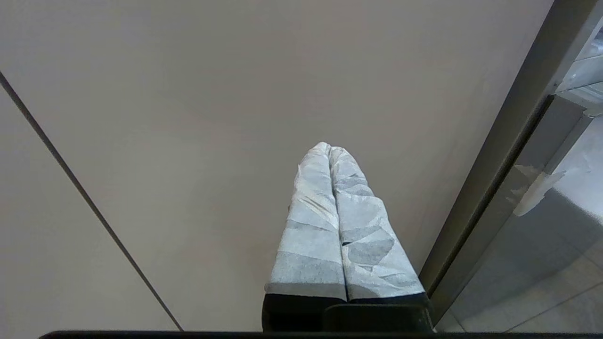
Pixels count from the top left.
Operator: The point at x=534, y=165 nearer to the lens than the cabinet door at x=188, y=93?
a: Yes b: No
Robot: b
Operator: The point at x=56, y=19 nearer to the lens than the point at x=485, y=125?
a: Yes b: No
Robot: a
Operator: The point at x=289, y=108 nearer to the lens than the point at x=220, y=200?
a: Yes b: No
Robot: a
Operator: The point at x=149, y=252 nearer to the lens than the point at x=144, y=317?
a: No b: Yes
Robot: b
